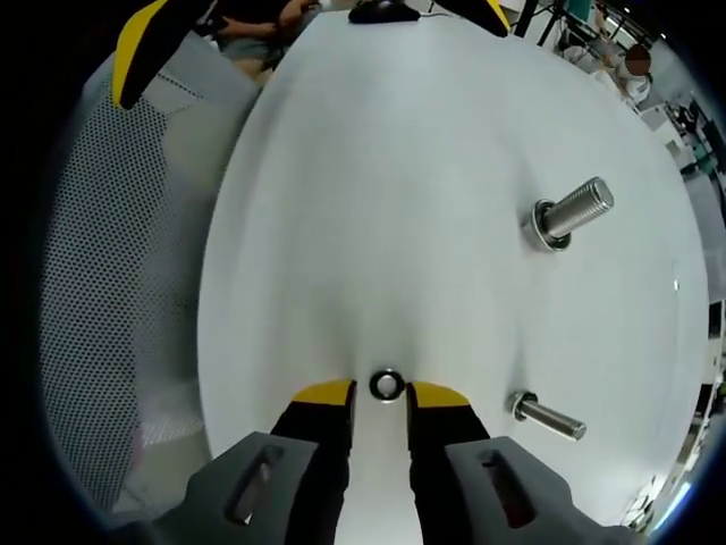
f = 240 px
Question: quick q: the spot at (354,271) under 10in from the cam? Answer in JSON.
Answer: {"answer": true}

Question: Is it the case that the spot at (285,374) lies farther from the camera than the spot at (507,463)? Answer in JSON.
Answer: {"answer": true}

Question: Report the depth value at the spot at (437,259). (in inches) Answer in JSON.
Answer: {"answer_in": 5.3}

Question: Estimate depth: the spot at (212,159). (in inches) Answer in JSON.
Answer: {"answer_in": 5.9}

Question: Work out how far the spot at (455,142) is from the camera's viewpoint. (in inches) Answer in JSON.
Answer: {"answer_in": 5.9}

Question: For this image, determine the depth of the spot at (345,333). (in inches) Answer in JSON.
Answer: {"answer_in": 5.0}

